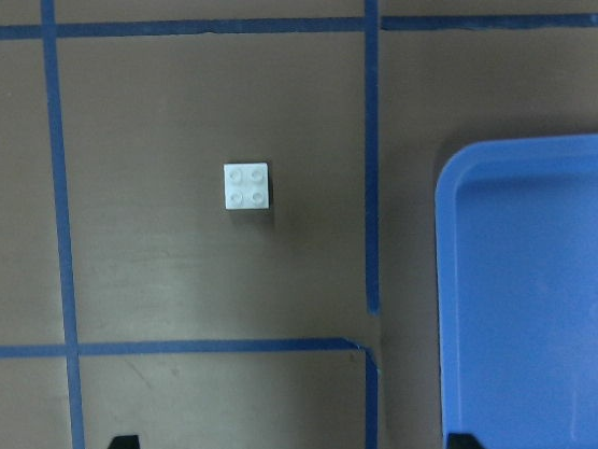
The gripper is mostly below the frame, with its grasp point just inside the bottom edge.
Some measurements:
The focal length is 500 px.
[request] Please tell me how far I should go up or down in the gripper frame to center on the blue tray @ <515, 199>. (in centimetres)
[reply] up: 8
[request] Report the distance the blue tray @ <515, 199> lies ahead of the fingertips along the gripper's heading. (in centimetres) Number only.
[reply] 24
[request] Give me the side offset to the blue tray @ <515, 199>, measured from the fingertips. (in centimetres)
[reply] right: 19
